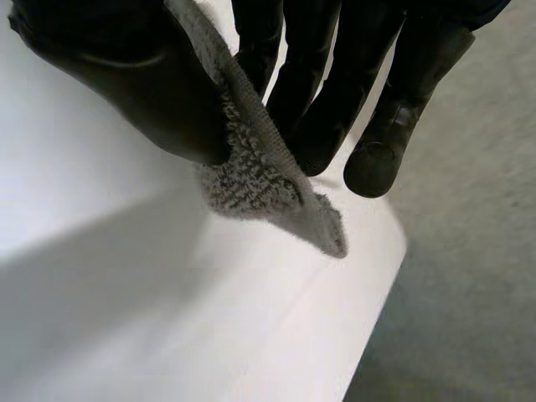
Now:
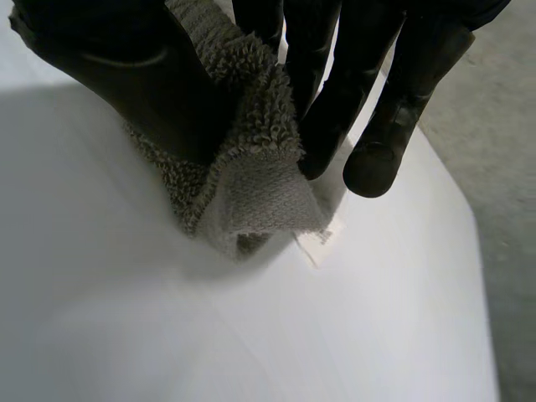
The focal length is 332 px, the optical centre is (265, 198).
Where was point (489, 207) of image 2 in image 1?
[417, 243]
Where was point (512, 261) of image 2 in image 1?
[434, 288]
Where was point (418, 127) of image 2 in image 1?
hidden
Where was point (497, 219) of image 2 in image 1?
[424, 254]
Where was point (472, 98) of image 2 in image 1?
[405, 160]
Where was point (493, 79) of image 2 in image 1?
[419, 148]
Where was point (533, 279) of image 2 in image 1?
[449, 304]
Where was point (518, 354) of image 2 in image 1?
[439, 365]
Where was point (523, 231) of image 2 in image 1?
[441, 265]
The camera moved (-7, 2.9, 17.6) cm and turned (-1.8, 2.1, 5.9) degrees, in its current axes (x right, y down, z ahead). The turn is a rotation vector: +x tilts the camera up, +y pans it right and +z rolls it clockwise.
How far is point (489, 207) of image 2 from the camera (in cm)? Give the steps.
Same point in image 1: (417, 243)
Lens distortion: small
Corrected for the turn = (417, 243) rotated by (1.8, -2.1, -5.9) degrees = (405, 217)
Shift in x = 405 − 489 = -84 px
Pixels from centre = 405 − 265 = 140 px
Depth = (focal length × move right − pixels from centre × move ahead) ÷ shift = (332 × (-7) − 140 × 17.6) ÷ (-84) = (-2324 − 2464) ÷ (-84) = -4788 ÷ (-84) = 57.0 cm
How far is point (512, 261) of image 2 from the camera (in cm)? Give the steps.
Same point in image 1: (434, 288)
Lens distortion: small
Corrected for the turn = (434, 288) rotated by (1.8, -2.1, -5.9) degrees = (425, 259)
Shift in x = 425 − 512 = -87 px
Pixels from centre = 425 − 265 = 160 px
Depth = (focal length × move right − pixels from centre × move ahead) ÷ shift = (332 × (-7) − 160 × 17.6) ÷ (-87) = (-2324 − 2816) ÷ (-87) = -5140 ÷ (-87) = 59.1 cm
